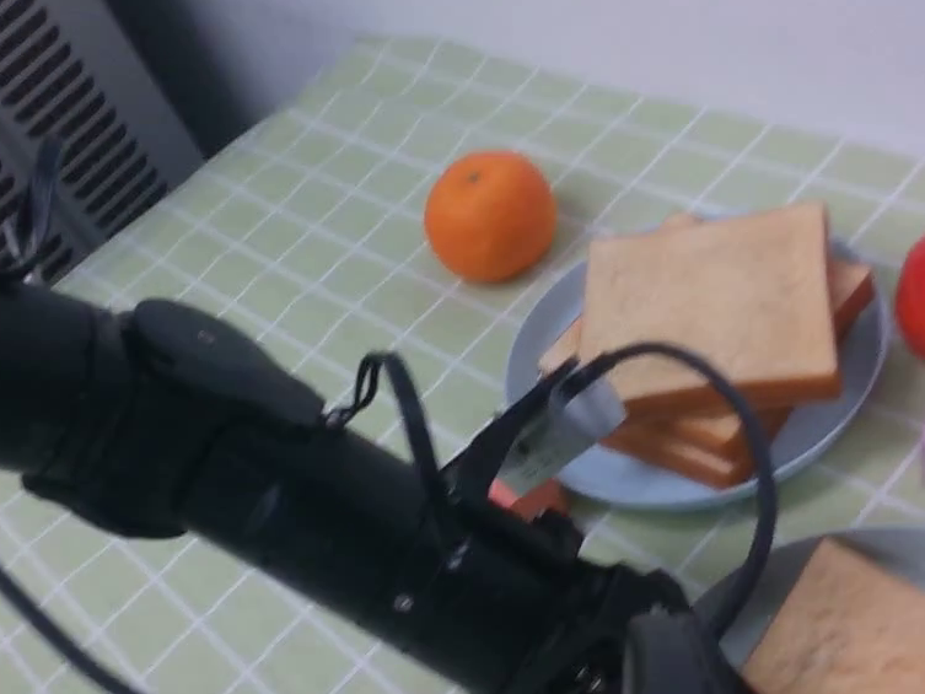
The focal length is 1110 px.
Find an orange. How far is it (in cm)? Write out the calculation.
Location: (488, 204)
Edge pixels: (465, 155), (514, 277)
Span in the image = √((514 − 465)² + (277 − 155)²) = 131 px
True span ≈ 7.6 cm
Distance from the camera = focal length × true span / span in the image = 1110 × 7.6 / 131 = 64.4 cm
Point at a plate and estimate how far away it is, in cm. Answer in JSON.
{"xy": [613, 478], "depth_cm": 53.7}
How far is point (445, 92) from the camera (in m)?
0.815
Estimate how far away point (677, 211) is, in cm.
64.4
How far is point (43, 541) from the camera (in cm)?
66.6
